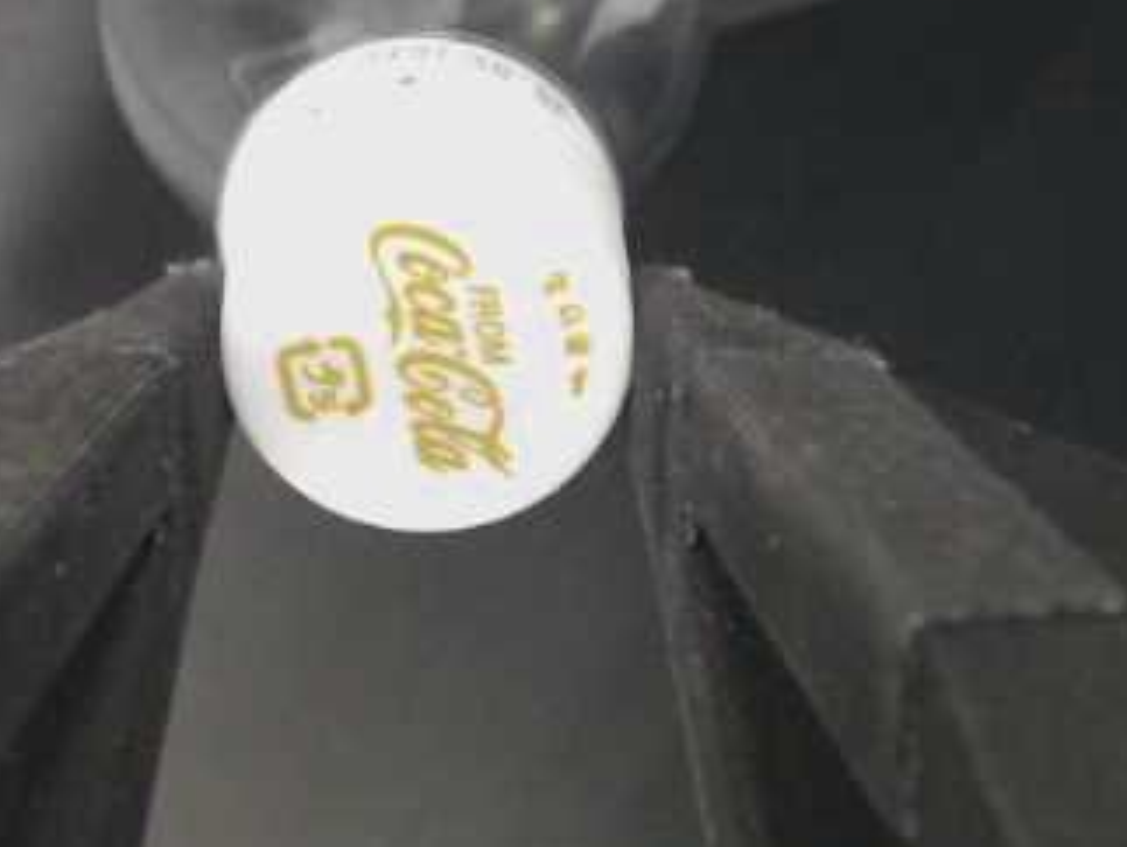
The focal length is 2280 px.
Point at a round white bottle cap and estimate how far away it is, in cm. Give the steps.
Location: (425, 253)
Edges: (416, 36), (434, 529)
Apparent size = √((434 − 416)² + (529 − 36)²) = 493 px
Physical size ≈ 3.7 cm
Depth = focal length × physical size / apparent size = 2280 × 3.7 / 493 = 17.1 cm
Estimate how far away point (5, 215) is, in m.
0.362
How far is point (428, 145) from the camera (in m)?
0.158
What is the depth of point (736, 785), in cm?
13.5
